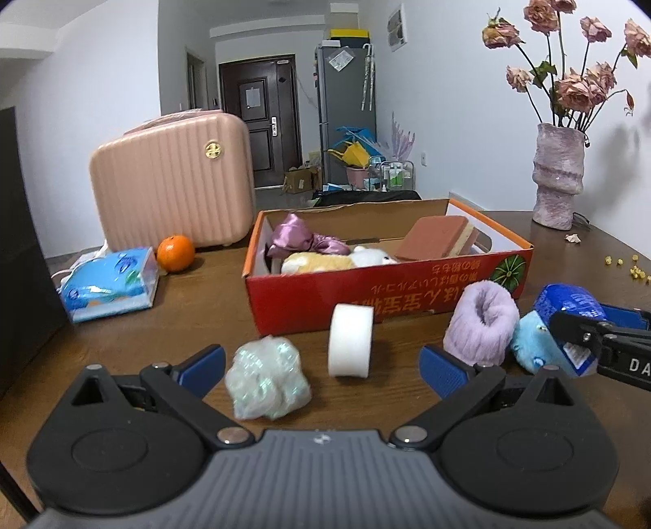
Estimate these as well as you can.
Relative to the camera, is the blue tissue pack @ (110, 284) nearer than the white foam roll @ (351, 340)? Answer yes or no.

no

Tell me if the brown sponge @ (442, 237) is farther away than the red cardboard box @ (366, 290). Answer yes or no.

yes

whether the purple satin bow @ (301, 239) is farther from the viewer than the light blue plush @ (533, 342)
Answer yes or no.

yes

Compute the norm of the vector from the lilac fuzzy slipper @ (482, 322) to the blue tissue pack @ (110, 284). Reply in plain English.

The vector from the lilac fuzzy slipper @ (482, 322) to the blue tissue pack @ (110, 284) has a length of 419 mm.

